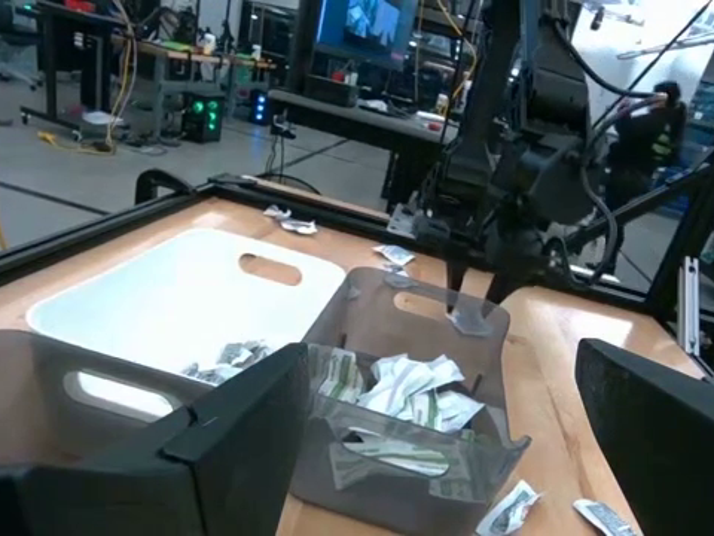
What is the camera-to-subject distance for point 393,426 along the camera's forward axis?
0.841ft

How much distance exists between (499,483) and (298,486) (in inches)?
4.54

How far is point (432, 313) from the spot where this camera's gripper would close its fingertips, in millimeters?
326

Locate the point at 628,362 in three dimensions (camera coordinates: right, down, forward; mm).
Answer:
(50, 17, 84)

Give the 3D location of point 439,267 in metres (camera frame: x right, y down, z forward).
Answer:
(0.127, -0.001, 0.728)

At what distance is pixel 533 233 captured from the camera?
44.6cm

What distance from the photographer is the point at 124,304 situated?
0.358 meters

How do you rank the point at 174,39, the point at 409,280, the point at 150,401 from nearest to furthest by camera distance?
1. the point at 150,401
2. the point at 409,280
3. the point at 174,39

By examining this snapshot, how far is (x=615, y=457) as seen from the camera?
86mm

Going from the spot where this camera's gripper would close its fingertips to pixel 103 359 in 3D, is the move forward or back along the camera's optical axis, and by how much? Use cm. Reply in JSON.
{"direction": "forward", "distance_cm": 13.1}

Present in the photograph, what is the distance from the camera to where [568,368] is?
51.6 centimetres

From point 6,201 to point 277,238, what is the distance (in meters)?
2.604

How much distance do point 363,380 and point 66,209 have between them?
9.307 ft

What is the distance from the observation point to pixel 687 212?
688 mm

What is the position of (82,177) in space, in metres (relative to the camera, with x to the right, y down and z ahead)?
(-1.716, -0.565, 3.157)

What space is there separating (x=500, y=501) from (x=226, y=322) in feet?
0.836

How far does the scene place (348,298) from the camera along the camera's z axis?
0.425 metres

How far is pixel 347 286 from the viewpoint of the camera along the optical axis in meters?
0.410

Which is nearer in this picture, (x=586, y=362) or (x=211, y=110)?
(x=586, y=362)

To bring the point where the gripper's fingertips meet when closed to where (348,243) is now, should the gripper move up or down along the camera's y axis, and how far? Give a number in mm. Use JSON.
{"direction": "up", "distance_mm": 57}

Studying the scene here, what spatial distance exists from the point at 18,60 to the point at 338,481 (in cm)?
565.5

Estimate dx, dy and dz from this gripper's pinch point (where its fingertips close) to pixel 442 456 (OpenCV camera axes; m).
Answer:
(0.028, 0.083, 0.152)

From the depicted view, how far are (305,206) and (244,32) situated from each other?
4183 mm

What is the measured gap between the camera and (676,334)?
27.04 inches

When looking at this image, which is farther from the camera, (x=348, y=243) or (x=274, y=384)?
(x=348, y=243)

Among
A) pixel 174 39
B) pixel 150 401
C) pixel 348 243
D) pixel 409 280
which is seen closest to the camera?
pixel 150 401

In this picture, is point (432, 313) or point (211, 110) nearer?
point (432, 313)
